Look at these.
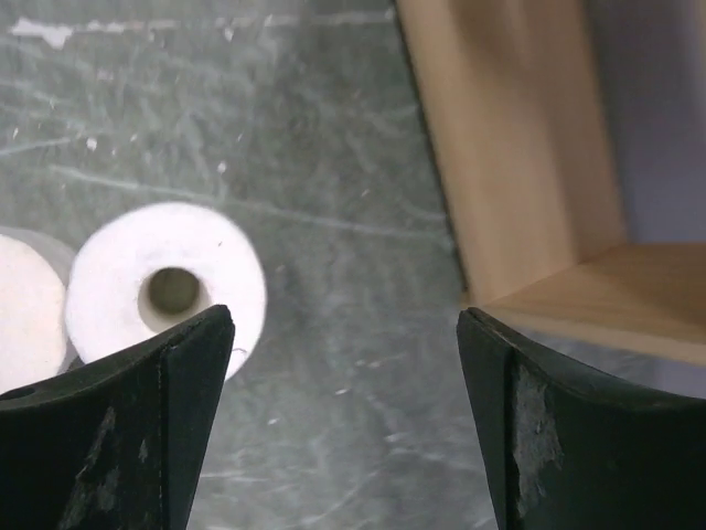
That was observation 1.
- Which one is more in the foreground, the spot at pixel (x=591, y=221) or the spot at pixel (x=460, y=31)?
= spot at pixel (x=460, y=31)
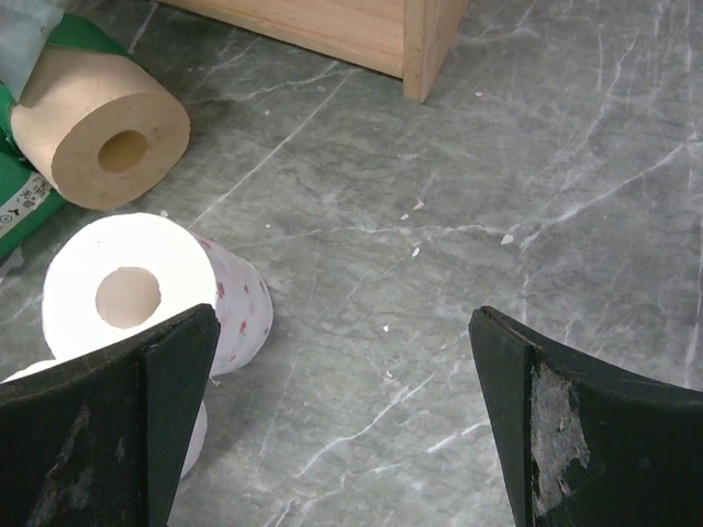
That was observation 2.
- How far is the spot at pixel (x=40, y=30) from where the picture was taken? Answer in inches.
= 11.5
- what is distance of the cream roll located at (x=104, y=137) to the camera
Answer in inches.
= 12.6
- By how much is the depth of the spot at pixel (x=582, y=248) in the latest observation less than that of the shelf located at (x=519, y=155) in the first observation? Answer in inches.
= 2.1
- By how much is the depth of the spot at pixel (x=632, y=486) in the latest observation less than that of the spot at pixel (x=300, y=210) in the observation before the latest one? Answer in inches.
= 12.6
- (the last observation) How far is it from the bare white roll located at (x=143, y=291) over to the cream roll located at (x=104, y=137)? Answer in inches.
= 5.6
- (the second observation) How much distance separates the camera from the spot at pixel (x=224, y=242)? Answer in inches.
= 14.8
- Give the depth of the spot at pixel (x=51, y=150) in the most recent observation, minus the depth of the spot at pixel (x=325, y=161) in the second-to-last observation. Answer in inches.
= -3.9
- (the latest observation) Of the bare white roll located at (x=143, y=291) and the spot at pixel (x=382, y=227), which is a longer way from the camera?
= spot at pixel (x=382, y=227)
